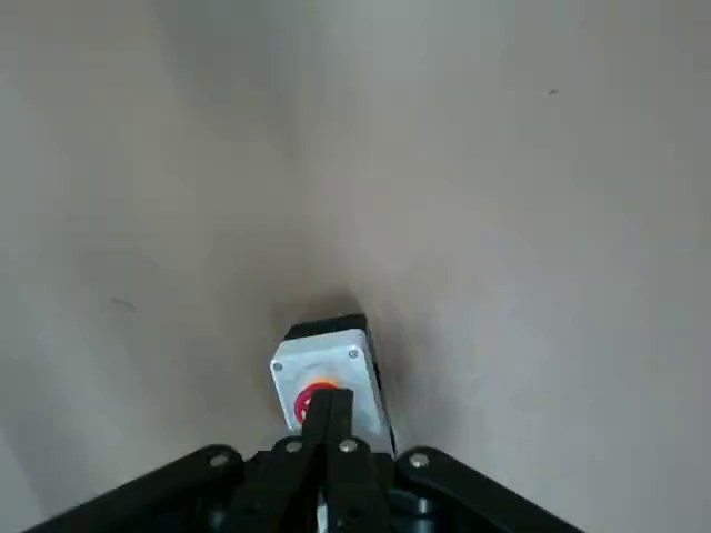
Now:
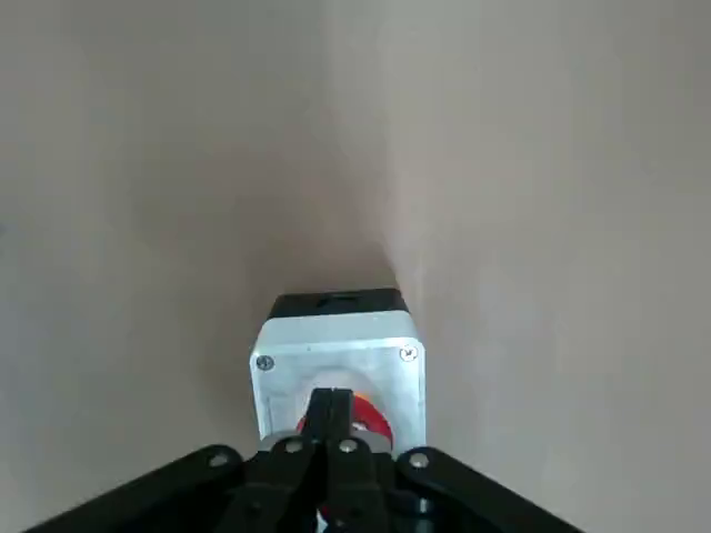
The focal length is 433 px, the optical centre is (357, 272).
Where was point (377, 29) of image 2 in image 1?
[323, 164]
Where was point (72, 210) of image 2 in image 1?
[167, 289]
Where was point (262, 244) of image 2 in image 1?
[277, 295]
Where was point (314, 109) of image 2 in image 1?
[295, 214]
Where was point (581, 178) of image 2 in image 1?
[467, 230]
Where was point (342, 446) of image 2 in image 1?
on the gripper
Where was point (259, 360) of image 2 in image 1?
[274, 365]
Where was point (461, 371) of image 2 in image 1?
[415, 361]
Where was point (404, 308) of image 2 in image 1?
[362, 327]
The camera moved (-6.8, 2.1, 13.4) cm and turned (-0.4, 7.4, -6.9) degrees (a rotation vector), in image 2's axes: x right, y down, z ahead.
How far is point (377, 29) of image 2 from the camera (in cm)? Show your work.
In image 1: (323, 164)
Lens distortion: small
Without the rotation = (323, 164) rotated by (0.4, -7.4, 6.9) degrees = (280, 152)
Shift in y = 152 − 29 = 123 px
Pixels from centre = 152 − 272 = -120 px
Depth = (focal length × move down − pixels from centre × move ahead) / shift = (433 × 2.1 − (-120) × 13.4) / 123 = (909.3 − (-1608)) / 123 = 2517.3 / 123 = 20.5 cm
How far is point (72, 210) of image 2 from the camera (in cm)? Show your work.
In image 1: (167, 289)
Lens distortion: small
Without the rotation = (167, 289) rotated by (0.4, -7.4, 6.9) degrees = (95, 259)
Shift in y = 259 − 210 = 49 px
Pixels from centre = 259 − 272 = -13 px
Depth = (focal length × move down − pixels from centre × move ahead) / shift = (433 × 2.1 − (-13) × 13.4) / 49 = (909.3 − (-174.2)) / 49 = 1083.5 / 49 = 22.1 cm
